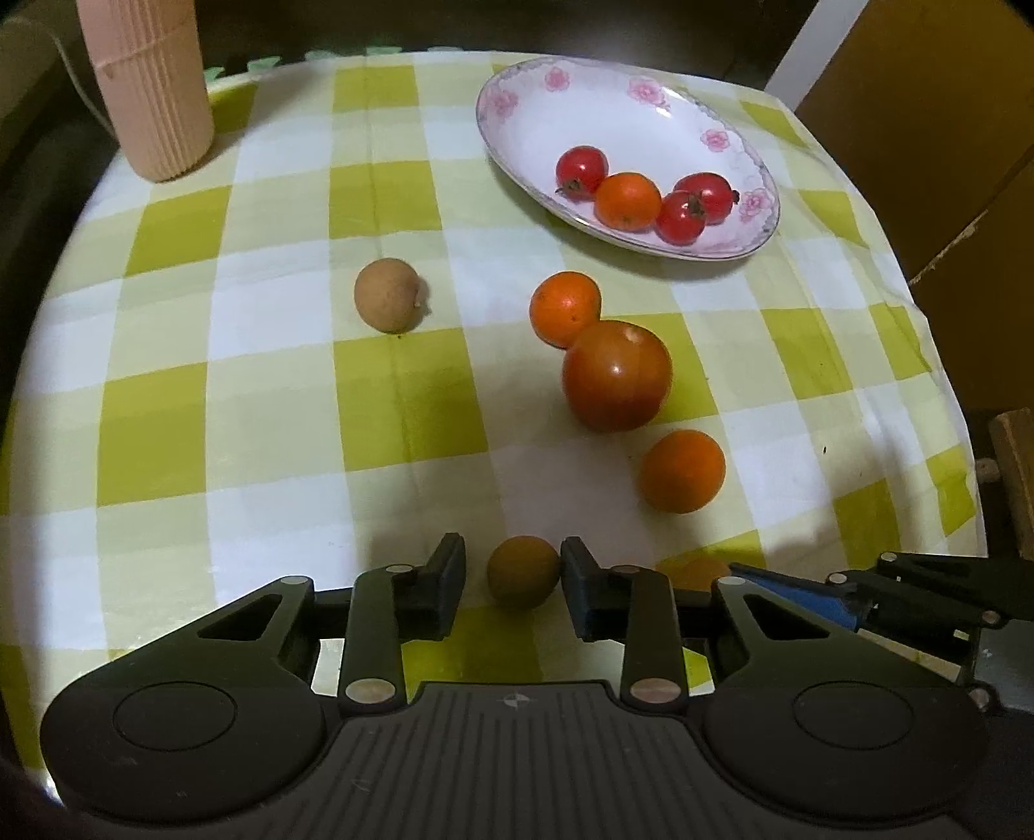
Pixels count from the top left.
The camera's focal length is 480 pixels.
<question>Is the big tomato more than 2 centimeters in width?
[A] Yes
[B] No</question>
<answer>[A] Yes</answer>
<question>If you stretched a string from the small brown fruit @ x=522, y=574 straight to the flowered plate @ x=517, y=110, how long would it be?
[A] 25.2 centimeters
[B] 6.1 centimeters
[C] 12.5 centimeters</question>
<answer>[A] 25.2 centimeters</answer>
<question>camera to the flowered plate distance pls
[A] 3.4 centimeters
[B] 23.9 centimeters
[C] 6.5 centimeters
[D] 12.4 centimeters</question>
<answer>[B] 23.9 centimeters</answer>
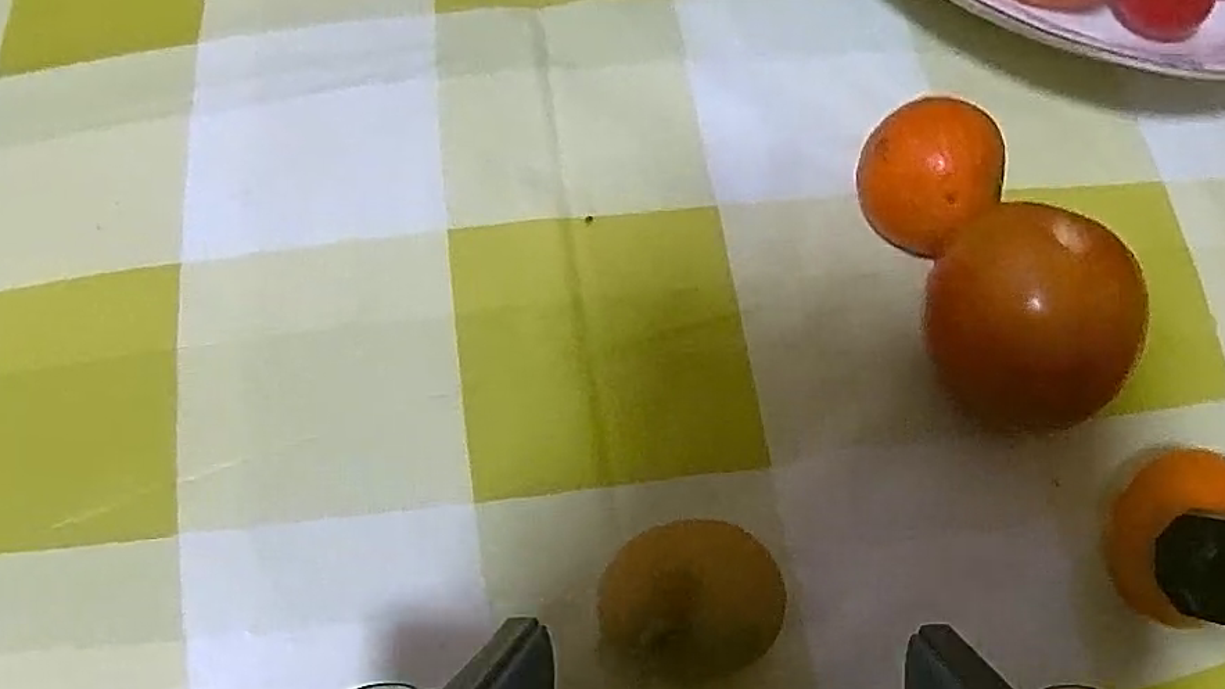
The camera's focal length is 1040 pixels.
<question>Is the brown longan more than 8 centimeters in width?
[A] Yes
[B] No</question>
<answer>[B] No</answer>
<question>camera to the brown longan distance pls
[A] 32.7 centimeters
[B] 16.9 centimeters
[C] 8.7 centimeters
[D] 63.5 centimeters</question>
<answer>[B] 16.9 centimeters</answer>
